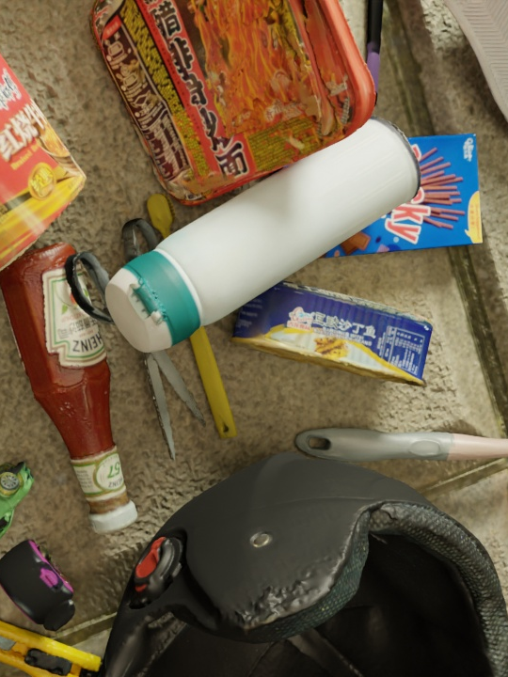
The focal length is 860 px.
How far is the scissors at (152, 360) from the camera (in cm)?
61.5
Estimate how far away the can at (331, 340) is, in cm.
63.2
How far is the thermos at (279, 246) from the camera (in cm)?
58.2
